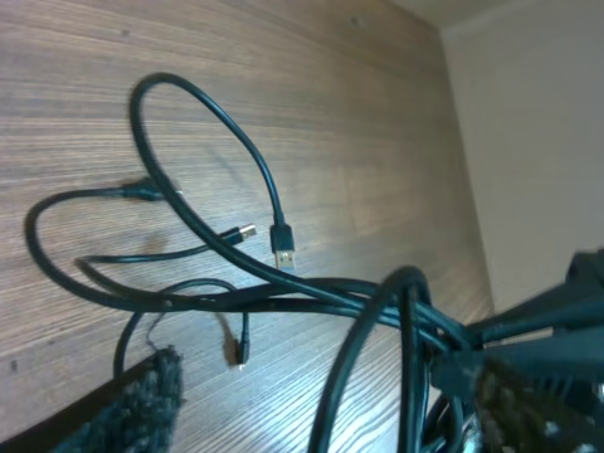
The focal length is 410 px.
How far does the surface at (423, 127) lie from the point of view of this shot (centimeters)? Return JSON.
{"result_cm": 75.8}
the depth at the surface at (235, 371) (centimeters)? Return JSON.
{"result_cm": 39.1}
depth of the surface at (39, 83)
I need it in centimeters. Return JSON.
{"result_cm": 30.7}
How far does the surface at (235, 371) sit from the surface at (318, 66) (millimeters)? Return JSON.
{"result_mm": 396}
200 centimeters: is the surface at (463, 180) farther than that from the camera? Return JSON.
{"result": false}
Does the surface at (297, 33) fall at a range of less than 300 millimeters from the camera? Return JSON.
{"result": false}
